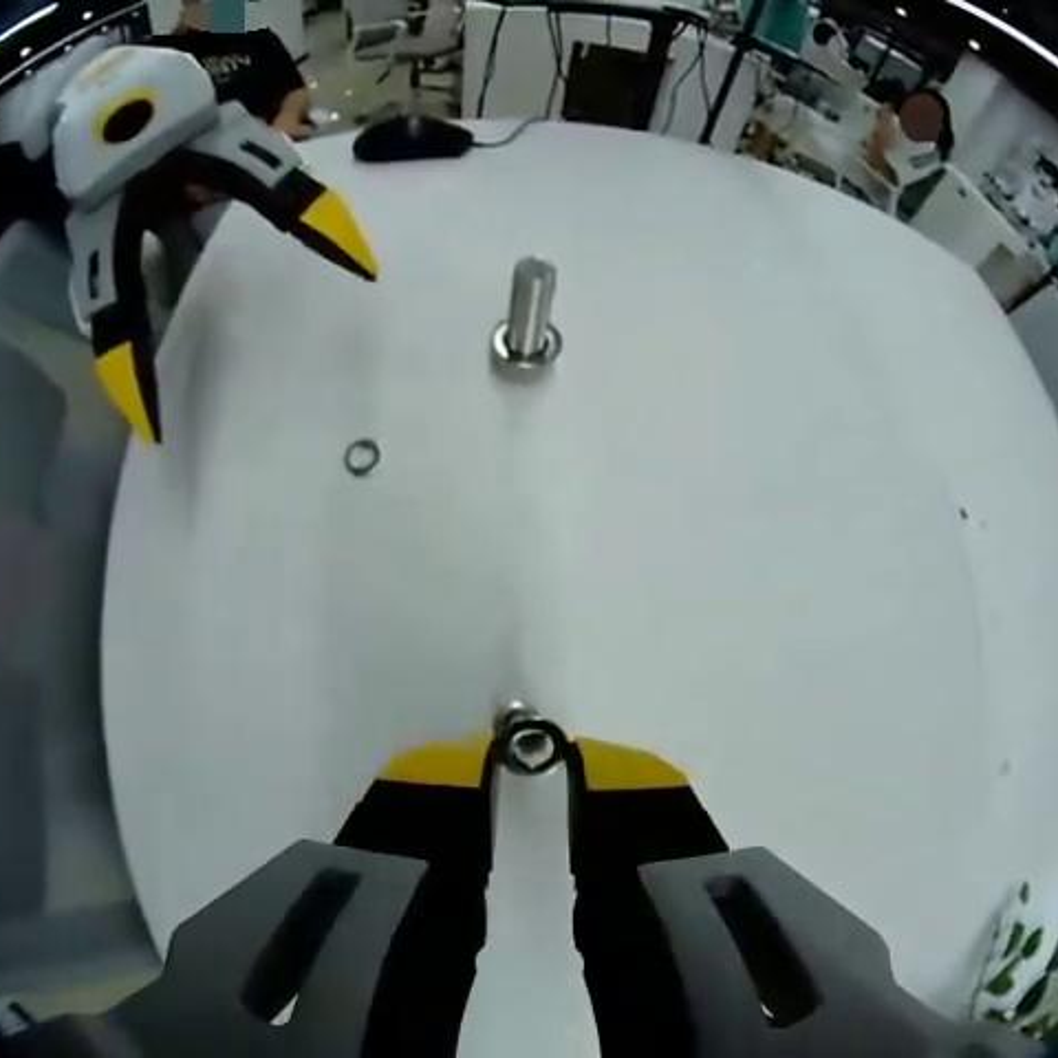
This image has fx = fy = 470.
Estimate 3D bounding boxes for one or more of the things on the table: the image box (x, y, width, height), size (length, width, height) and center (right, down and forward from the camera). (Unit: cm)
metal bolt: [492, 256, 70, 112]; [3.3, 2.5, 6.6]; [0.0, -9.7, 20.7] cm

